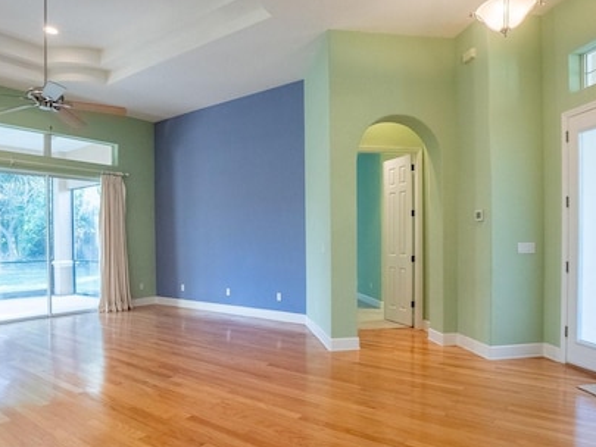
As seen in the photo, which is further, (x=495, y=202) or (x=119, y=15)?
(x=119, y=15)

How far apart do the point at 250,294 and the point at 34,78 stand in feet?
14.9

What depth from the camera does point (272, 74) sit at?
6.00 meters

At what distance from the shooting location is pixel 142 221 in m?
8.04

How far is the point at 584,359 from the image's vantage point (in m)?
3.75

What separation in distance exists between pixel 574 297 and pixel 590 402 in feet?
3.93

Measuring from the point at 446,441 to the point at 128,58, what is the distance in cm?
605

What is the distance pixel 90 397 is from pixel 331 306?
254 centimetres

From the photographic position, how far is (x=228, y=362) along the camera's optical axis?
4164mm

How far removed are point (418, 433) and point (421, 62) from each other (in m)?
4.02

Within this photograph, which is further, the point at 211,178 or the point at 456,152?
the point at 211,178

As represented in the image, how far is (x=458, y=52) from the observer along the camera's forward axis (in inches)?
189

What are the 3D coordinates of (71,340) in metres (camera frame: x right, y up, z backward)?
(-2.92, -1.52, -5.14)

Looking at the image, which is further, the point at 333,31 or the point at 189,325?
the point at 189,325

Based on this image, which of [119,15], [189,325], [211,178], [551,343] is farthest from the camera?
[211,178]

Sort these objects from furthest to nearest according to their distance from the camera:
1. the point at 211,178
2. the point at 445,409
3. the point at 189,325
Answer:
the point at 211,178
the point at 189,325
the point at 445,409

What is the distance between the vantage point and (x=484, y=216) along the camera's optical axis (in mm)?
4332

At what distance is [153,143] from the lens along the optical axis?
8.31m

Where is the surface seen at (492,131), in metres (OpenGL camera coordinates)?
(2.03, 0.95, -4.28)

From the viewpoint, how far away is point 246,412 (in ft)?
9.54

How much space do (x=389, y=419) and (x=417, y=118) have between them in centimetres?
340

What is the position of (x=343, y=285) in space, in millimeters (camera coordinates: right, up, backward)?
(529, -734, -4615)

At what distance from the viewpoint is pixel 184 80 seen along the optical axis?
6.14m
